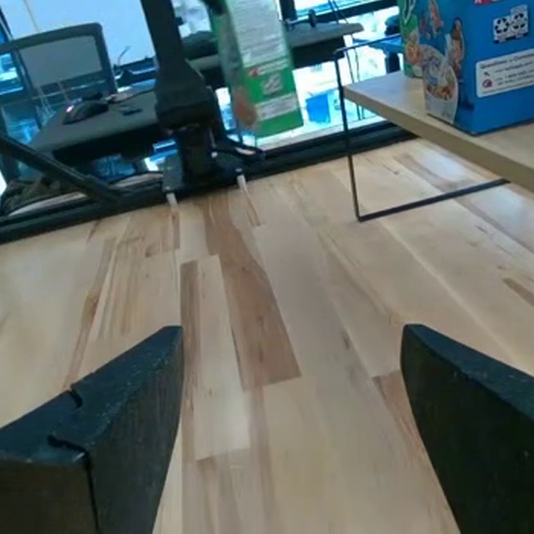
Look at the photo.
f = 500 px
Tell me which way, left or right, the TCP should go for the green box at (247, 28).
left
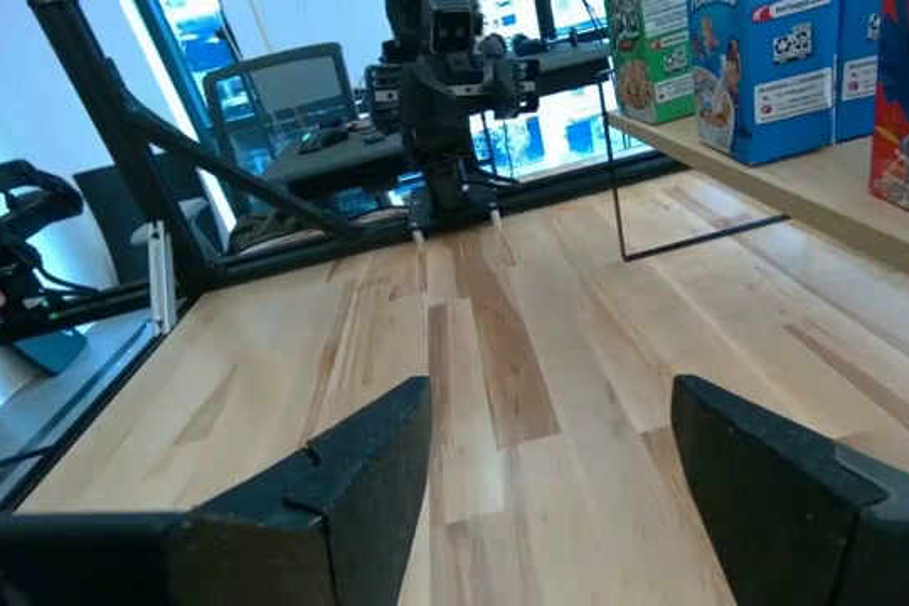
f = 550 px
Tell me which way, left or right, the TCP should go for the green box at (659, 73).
right
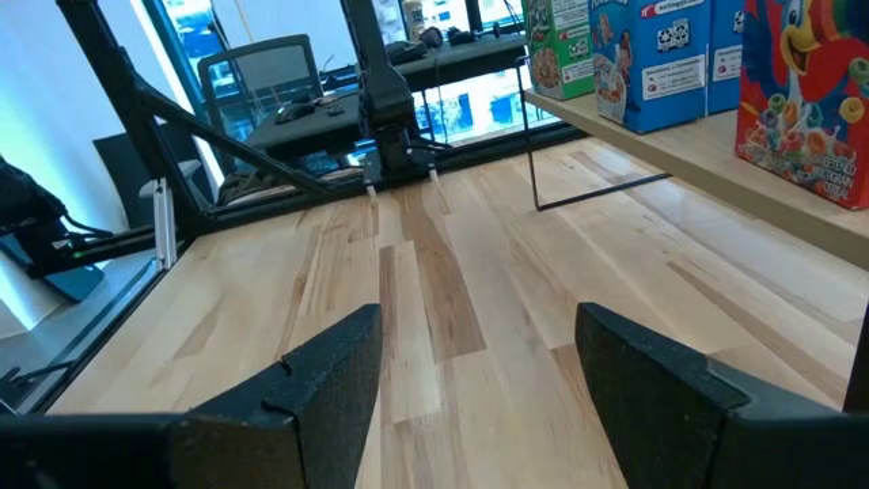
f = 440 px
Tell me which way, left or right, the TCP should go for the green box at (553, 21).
right
